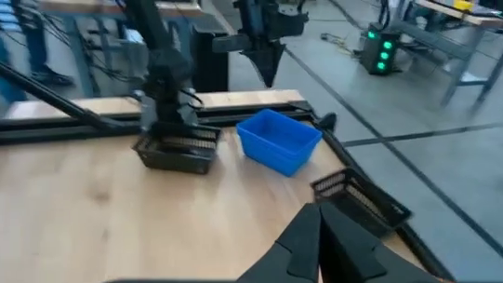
Of the black basket seen at (362, 200) and the blue basket seen at (291, 140), the camera is closer to the black basket.
Side to side, the width of the blue basket seen at (291, 140) is about 0.164 m.
